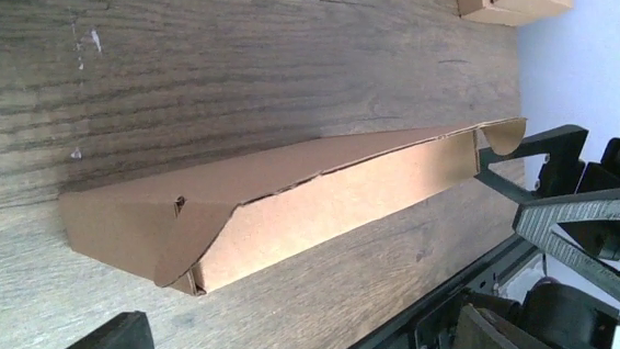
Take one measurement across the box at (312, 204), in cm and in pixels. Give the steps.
Real span ≈ 22.2 cm
Endpoints: (86, 254), (478, 168)
Span in the image = √((478 − 86)² + (254 − 168)²) = 401 px
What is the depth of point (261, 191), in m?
0.119
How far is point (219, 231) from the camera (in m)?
0.107
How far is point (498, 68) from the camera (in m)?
0.599
